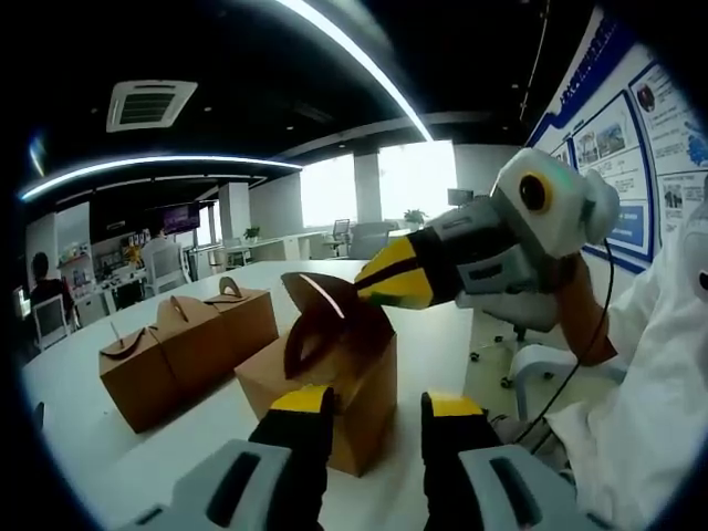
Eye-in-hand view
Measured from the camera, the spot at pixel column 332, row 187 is 4.88 m away.
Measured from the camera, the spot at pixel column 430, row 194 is 4.19 m away.
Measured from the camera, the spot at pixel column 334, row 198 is 4.93 m away.
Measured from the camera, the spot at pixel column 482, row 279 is 0.14 m away.
